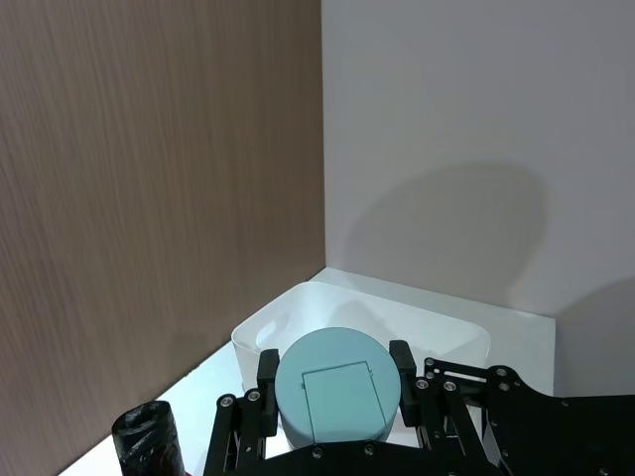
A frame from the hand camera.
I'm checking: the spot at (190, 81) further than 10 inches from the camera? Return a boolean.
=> true
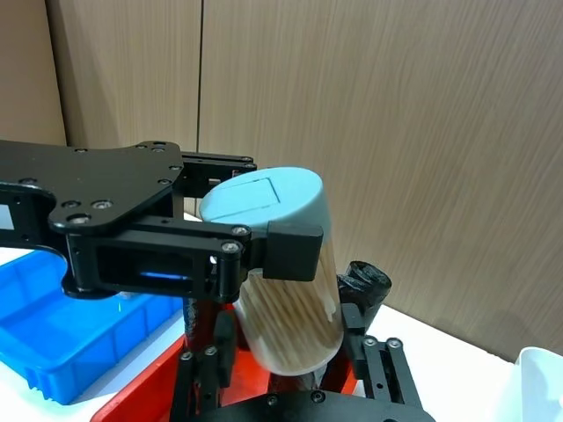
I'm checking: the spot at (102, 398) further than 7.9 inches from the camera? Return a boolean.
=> true
